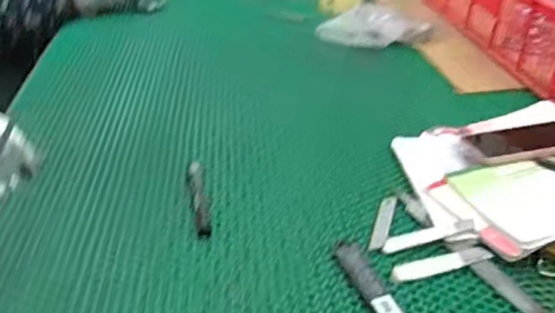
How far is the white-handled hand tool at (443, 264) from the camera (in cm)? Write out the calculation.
Edge pixels: (391, 276), (491, 253)
Actual size parallel to the image plane ~ 10.9 cm
Apparent size = sqrt((491 - 391)**2 + (276 - 253)**2) = 103 px
Focal length ~ 580 px
Distance = focal length * actual size / apparent size = 580 * 10.9 / 103 = 61.4 cm
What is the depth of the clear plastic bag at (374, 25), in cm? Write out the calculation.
Edge pixels: (318, 24), (433, 32)
Actual size parallel to the image plane ~ 21.7 cm
Apparent size = sqrt((433 - 318)**2 + (32 - 24)**2) = 115 px
Distance = focal length * actual size / apparent size = 580 * 21.7 / 115 = 109.4 cm
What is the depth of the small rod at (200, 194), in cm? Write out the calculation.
Edge pixels: (192, 160), (206, 236)
Actual size parallel to the image plane ~ 9.5 cm
Apparent size = sqrt((206 - 192)**2 + (236 - 160)**2) = 77 px
Distance = focal length * actual size / apparent size = 580 * 9.5 / 77 = 71.6 cm
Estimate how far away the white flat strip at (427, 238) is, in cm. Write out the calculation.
Edge pixels: (381, 248), (473, 223)
Actual size parallel to the image plane ~ 10.6 cm
Apparent size = sqrt((473 - 381)**2 + (248 - 223)**2) = 95 px
Distance = focal length * actual size / apparent size = 580 * 10.6 / 95 = 64.7 cm
